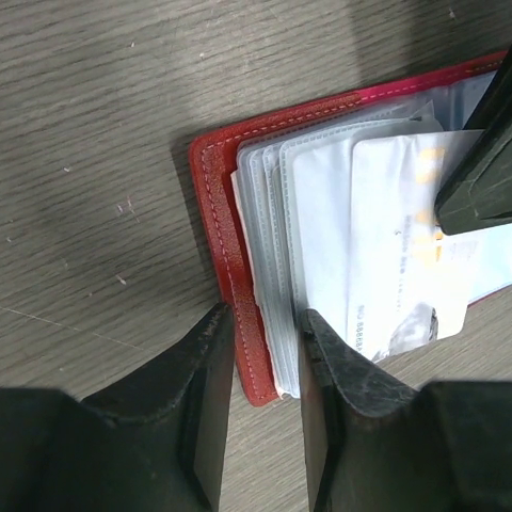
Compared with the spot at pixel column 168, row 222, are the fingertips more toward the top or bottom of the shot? The fingertips are nearer the bottom of the shot than the spot at pixel column 168, row 222.
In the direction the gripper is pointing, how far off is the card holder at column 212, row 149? 2.4 centimetres in the pointing direction.
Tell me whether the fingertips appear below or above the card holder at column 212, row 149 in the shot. In the shot, the fingertips are below the card holder at column 212, row 149.
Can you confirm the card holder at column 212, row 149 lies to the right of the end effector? No.
